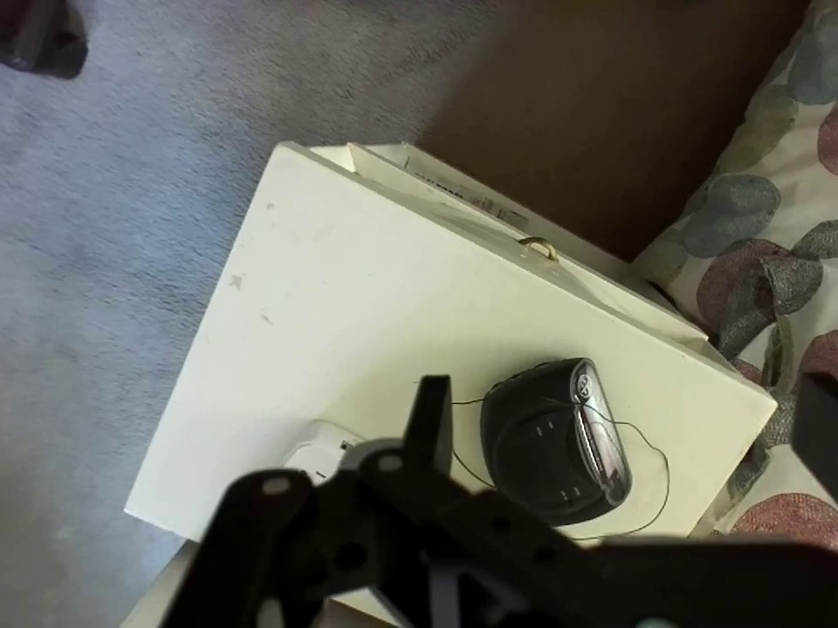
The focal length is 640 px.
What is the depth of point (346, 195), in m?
0.490
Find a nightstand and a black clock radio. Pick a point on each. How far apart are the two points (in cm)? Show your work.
Nightstand: pixel (337, 287), depth ~ 51.2 cm
Black clock radio: pixel (537, 453), depth ~ 49.7 cm
Offset across the image ~ 20.5 cm
Depth offset = 51.2 - 49.7 = 1.5 cm
Distance = sqrt(offset across the image**2 + depth offset**2) = sqrt(20.5**2 + 1.5**2) = 20.6 cm
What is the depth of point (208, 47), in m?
1.099
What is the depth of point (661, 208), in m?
1.142
